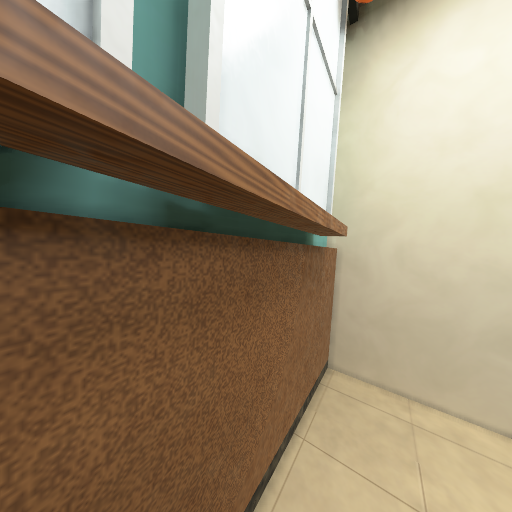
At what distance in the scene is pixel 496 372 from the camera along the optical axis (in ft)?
3.766

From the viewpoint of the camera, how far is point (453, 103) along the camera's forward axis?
1.243 metres

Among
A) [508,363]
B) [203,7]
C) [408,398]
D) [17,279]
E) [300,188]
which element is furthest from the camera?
[408,398]

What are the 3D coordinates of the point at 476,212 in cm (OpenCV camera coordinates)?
(136.3, -26.9, 118.9)

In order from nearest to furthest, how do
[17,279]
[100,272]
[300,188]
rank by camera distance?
[17,279] < [100,272] < [300,188]

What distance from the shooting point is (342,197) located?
5.305 ft

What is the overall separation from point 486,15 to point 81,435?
2.535 metres

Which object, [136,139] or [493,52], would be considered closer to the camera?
[136,139]

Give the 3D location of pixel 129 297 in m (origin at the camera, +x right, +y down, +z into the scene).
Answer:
(-0.211, 0.069, 0.321)

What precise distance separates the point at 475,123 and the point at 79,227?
78.94 inches

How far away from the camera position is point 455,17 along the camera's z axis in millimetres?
1235

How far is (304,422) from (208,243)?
1.293m

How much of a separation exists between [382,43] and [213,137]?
2.128 m

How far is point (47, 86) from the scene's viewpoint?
137 mm

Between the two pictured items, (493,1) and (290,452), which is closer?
(290,452)

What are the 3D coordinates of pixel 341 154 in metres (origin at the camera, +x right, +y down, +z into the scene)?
(0.720, -0.854, 1.619)

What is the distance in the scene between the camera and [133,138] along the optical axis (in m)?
0.185

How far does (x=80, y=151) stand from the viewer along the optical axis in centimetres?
22.0

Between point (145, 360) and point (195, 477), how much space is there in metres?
0.383

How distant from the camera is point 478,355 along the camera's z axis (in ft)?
3.898

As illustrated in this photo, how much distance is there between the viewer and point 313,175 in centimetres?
98.6

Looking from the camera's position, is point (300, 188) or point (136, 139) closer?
point (136, 139)

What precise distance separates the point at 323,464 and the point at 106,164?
1.407 meters
